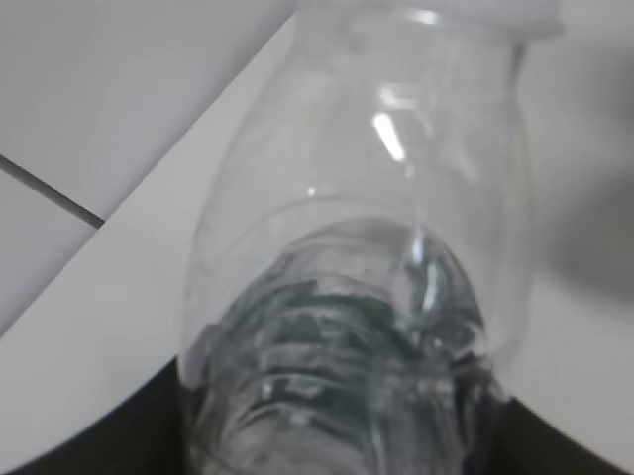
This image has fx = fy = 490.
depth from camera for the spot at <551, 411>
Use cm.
20.4
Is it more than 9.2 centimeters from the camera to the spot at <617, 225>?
yes
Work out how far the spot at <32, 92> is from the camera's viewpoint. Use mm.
320
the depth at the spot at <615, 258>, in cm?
22.2
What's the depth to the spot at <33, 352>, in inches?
13.9
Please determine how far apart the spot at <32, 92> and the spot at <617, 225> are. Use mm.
349
